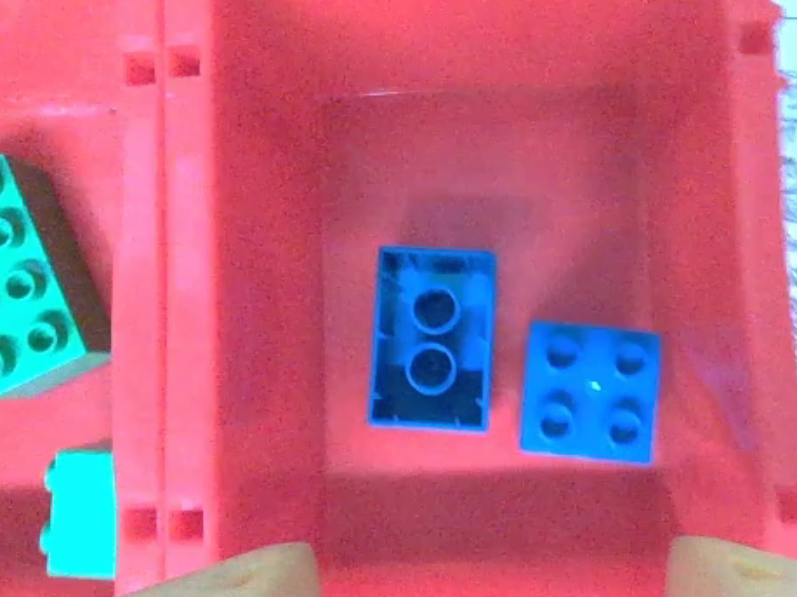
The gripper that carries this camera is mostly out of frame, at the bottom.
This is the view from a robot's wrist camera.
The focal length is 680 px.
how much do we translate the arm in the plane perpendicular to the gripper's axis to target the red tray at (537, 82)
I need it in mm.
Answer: Right by 15 mm and up by 49 mm
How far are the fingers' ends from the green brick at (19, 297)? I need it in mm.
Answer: Around 164 mm
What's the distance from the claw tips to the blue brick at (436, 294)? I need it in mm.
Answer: Around 99 mm
